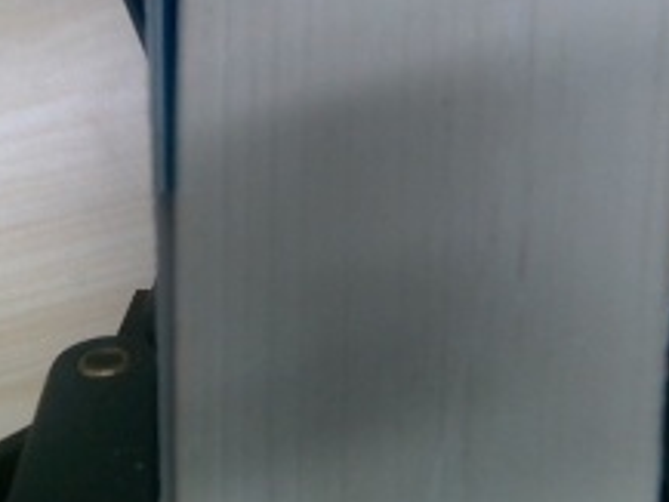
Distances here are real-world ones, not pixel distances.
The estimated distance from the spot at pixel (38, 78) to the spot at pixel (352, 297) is 258 mm.
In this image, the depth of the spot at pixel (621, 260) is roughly 65 mm.
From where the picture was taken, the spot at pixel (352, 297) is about 64 mm away.
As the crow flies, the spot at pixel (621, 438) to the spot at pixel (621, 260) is 18 mm.
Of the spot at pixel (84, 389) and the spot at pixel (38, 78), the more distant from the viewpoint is the spot at pixel (38, 78).
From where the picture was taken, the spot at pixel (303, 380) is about 65 mm away.
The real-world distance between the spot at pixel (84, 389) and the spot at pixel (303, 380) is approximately 29 mm.
